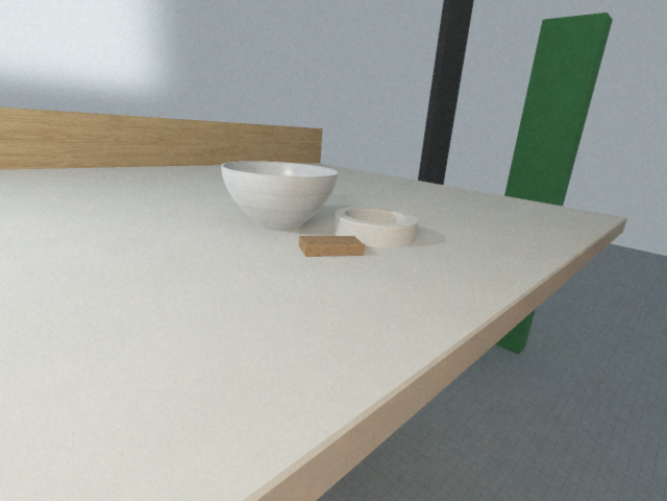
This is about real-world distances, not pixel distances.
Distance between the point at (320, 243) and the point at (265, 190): 0.084 m
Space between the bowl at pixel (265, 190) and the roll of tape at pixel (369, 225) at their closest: 0.016 m
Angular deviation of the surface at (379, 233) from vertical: 0 deg
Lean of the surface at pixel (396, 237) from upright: 0 deg
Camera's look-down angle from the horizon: 18 deg
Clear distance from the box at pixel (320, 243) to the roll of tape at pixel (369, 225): 0.009 m
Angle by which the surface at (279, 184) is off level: 81 deg
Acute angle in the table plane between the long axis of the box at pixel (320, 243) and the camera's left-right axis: 16 deg
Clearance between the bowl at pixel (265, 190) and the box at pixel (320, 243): 0.039 m
